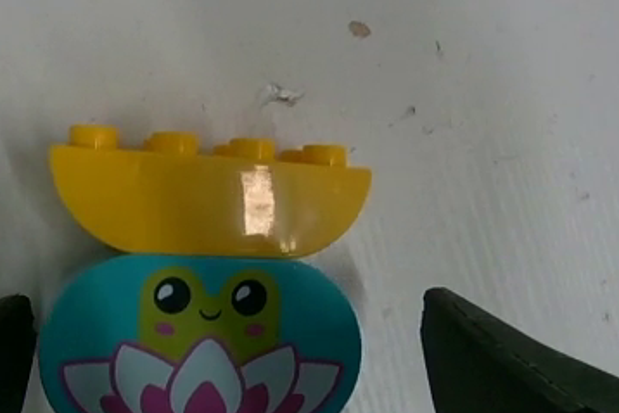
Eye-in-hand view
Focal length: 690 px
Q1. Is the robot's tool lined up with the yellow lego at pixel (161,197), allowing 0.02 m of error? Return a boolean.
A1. false

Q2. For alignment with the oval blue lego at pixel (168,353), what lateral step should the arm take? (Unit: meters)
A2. 0.01 m left

